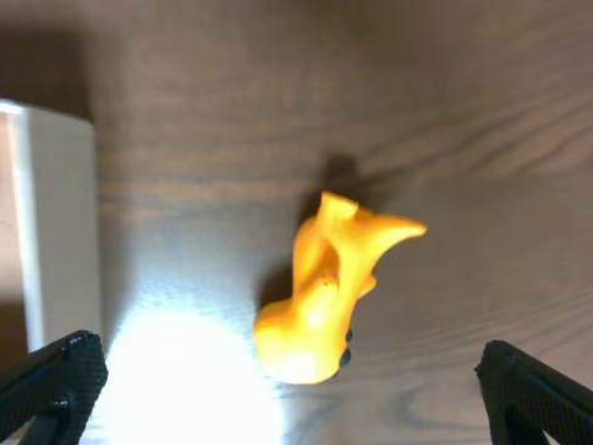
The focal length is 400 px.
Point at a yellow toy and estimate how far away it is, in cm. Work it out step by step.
Location: (347, 235)
Endpoints: (272, 374), (372, 213)
Size in the image = √((372 - 272)² + (374 - 213)²) = 190 px
True size ≈ 13.2 cm
Distance = focal length · true size / size in the image = 400 · 13.2 / 190 = 27.8 cm
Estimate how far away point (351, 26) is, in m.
0.305
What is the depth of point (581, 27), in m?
0.331
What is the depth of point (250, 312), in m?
0.324
